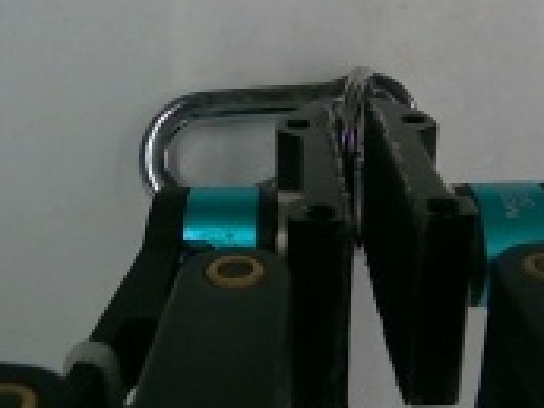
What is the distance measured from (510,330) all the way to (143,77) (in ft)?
0.264

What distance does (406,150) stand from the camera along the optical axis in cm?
8.1

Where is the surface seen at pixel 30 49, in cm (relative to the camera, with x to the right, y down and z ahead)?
(-4.3, -2.8, 12.0)

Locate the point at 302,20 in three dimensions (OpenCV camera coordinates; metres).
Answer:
(0.006, -0.034, 0.126)

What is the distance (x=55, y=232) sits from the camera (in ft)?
0.386

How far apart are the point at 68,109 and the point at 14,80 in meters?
0.011

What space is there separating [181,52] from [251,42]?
0.042ft

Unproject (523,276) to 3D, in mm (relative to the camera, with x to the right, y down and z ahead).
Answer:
(24, 7, 66)

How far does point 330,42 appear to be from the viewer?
0.414ft

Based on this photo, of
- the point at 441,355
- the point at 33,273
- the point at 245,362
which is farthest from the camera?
the point at 33,273

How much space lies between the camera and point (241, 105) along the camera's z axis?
0.120m

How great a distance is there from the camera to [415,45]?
0.420 feet

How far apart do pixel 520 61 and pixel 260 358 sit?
0.097 meters

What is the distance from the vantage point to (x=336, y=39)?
127 millimetres

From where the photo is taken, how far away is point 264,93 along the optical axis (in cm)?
12.1

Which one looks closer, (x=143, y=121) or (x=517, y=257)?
(x=517, y=257)

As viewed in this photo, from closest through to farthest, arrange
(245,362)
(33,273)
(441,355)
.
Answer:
1. (245,362)
2. (441,355)
3. (33,273)

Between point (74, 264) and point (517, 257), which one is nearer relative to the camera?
point (517, 257)

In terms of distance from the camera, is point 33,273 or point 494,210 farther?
point 33,273

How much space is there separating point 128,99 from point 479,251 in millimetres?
71

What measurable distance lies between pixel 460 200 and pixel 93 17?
0.079 metres

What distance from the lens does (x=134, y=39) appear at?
12.2 centimetres

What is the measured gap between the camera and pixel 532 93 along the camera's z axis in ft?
0.426
